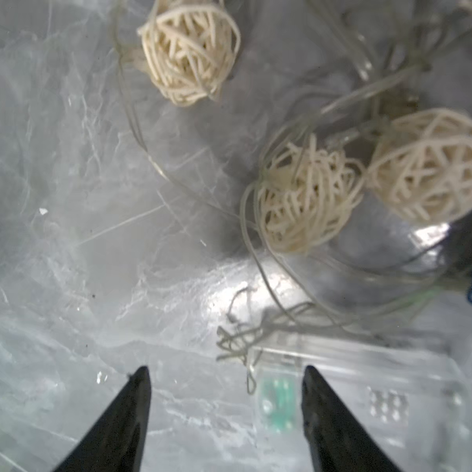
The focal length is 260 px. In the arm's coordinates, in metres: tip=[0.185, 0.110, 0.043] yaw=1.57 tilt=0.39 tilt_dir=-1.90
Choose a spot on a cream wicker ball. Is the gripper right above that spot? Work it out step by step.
Cream wicker ball: at (334, 184)
Spot straight below the gripper: (248, 317)
Offset right in the picture: about 0.029 m
Offset up in the picture: about 0.064 m
Picture right, in the arm's axes = (cos(yaw), sin(yaw)) = (cos(1.57), sin(1.57)) = (0.001, 1.000)
Picture up, in the arm's axes = (-sin(yaw), cos(yaw)) = (-1.000, 0.001)
Move = offset right * picture right + offset up * picture up = 0.029 * (0.001, 1.000) + 0.064 * (-1.000, 0.001) = (-0.064, 0.029) m
Target = tip + move = (0.185, 0.110) + (-0.064, 0.029) = (0.121, 0.139) m
Length of the move = sqrt((-0.064)^2 + 0.029^2) = 0.070 m
Lined up (within 0.02 m)? 0.070 >= 0.02, so no
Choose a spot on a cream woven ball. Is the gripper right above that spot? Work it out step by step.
Cream woven ball: at (189, 35)
Spot straight below the gripper: (248, 317)
Offset right in the picture: about -0.016 m
Offset up in the picture: about 0.103 m
Picture right, in the arm's axes = (cos(yaw), sin(yaw)) = (cos(1.57), sin(1.57)) = (0.001, 1.000)
Picture up, in the arm's axes = (-sin(yaw), cos(yaw)) = (-1.000, 0.001)
Move = offset right * picture right + offset up * picture up = -0.016 * (0.001, 1.000) + 0.103 * (-1.000, 0.001) = (-0.103, -0.016) m
Target = tip + move = (0.185, 0.110) + (-0.103, -0.016) = (0.082, 0.094) m
Length of the move = sqrt((-0.103)^2 + (-0.016)^2) = 0.104 m
Lined up (within 0.02 m)? 0.104 >= 0.02, so no
